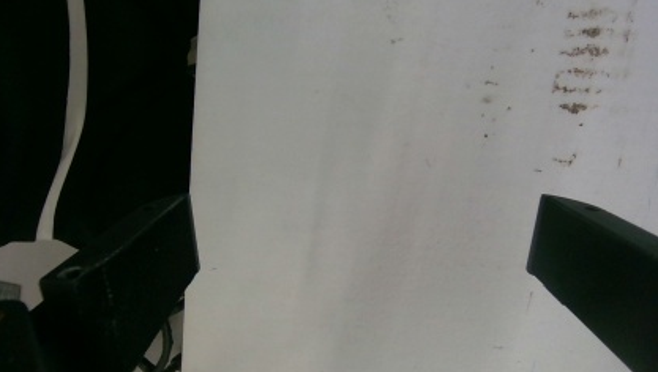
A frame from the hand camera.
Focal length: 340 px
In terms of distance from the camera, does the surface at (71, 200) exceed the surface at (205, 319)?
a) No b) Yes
b
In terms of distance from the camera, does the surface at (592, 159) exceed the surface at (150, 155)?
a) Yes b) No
b
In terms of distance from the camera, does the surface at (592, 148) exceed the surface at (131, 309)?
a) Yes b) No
a
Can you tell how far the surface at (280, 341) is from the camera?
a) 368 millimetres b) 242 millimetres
b
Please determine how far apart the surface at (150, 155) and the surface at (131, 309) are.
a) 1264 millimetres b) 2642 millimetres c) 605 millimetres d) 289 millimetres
d
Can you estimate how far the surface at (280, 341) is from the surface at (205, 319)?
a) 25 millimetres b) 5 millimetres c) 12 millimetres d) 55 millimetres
d
